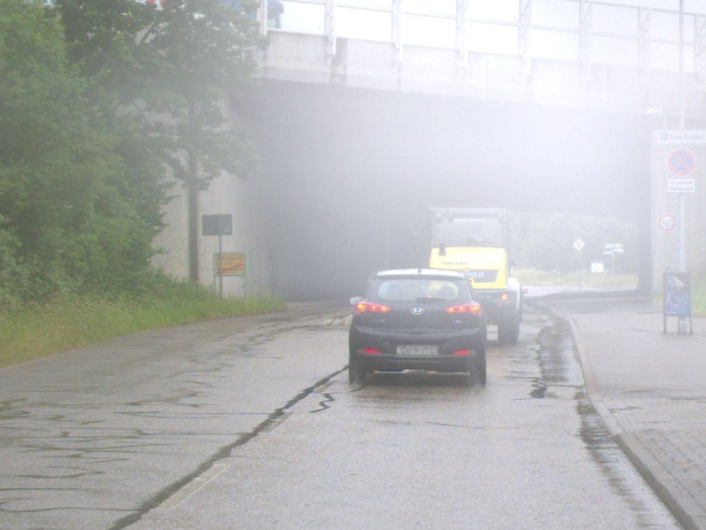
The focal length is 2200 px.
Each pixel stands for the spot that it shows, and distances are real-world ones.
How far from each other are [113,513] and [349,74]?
60639 millimetres

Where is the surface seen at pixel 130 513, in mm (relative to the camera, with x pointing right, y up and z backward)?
(-1307, -1454, -13006)

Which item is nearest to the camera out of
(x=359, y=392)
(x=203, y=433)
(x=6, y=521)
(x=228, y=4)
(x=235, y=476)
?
(x=6, y=521)

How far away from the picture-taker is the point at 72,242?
138 ft

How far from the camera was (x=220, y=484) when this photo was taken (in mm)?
14632

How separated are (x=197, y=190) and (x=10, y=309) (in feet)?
84.8

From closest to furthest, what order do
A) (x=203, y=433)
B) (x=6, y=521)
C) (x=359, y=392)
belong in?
(x=6, y=521) < (x=203, y=433) < (x=359, y=392)

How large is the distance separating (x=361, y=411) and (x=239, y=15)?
4034 centimetres

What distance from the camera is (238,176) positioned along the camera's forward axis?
7206 cm

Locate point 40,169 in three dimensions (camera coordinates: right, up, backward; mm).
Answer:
(-5697, 1725, -40374)

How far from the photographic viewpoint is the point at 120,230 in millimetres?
49884

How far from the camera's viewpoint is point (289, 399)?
23.1 m

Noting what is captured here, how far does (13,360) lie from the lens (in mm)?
31032

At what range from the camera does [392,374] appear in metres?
26.6

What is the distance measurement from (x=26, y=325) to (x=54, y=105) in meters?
7.89

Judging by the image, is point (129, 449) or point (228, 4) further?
point (228, 4)

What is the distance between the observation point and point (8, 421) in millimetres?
19895

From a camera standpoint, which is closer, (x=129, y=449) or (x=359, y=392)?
(x=129, y=449)

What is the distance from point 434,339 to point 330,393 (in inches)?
89.7

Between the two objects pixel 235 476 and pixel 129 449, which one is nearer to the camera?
pixel 235 476

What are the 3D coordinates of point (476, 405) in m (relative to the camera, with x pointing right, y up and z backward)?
(1.28, -1.45, -22.77)

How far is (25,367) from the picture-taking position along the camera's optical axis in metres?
29.7

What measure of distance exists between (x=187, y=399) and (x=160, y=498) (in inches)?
364
